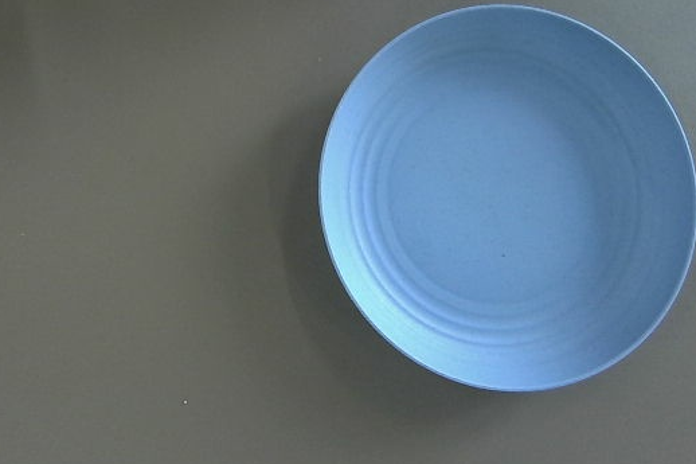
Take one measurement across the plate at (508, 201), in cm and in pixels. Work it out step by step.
Actual size ≈ 22.5 cm
Opposite edges: (509, 6), (509, 390)
Apparent size = 390 − 6 = 384 px
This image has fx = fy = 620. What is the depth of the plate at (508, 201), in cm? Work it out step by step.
Depth = focal length × actual size ÷ apparent size = 620 × 22.5 ÷ 384 = 36.3 cm
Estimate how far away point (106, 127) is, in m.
0.38
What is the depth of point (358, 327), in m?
0.38
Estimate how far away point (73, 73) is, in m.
0.39
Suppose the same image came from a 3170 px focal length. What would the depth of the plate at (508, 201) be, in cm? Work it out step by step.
Depth = focal length × actual size ÷ apparent size = 3170 × 22.5 ÷ 384 = 185.7 cm
